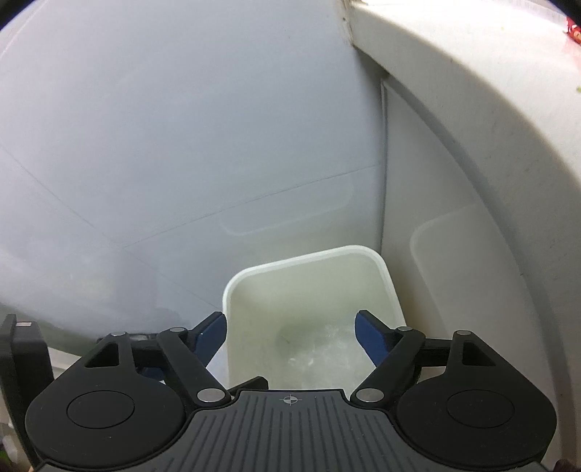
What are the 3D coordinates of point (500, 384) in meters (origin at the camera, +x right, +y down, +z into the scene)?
(0.054, 0.035, 0.049)

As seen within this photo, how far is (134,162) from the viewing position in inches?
6.90

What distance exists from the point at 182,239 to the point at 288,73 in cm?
19.8

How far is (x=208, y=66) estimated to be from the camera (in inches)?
5.15

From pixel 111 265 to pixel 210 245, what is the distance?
0.453 ft

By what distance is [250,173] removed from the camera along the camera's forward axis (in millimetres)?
214

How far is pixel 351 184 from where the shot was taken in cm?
24.7

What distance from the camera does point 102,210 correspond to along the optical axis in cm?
20.7

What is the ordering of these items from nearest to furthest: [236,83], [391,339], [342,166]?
[391,339] < [236,83] < [342,166]

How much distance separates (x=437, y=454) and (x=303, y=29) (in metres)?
0.19

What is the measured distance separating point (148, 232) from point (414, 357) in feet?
0.86

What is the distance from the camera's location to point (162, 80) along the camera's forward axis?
0.424 ft

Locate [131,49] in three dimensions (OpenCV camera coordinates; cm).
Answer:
(-9.6, -11.9, 10.4)

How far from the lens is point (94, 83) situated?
0.11 metres

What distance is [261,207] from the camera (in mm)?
254

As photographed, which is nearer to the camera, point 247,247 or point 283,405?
point 283,405

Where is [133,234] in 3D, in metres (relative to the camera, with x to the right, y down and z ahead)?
(-0.167, -0.017, 0.246)

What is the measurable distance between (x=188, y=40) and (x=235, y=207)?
6.15 inches

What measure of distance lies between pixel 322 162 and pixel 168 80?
0.14 m

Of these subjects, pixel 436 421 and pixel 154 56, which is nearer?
pixel 436 421

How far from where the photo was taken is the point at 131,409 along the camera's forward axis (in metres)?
0.04

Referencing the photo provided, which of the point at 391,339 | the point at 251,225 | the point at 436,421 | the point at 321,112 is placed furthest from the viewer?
the point at 251,225

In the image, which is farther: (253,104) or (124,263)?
(124,263)
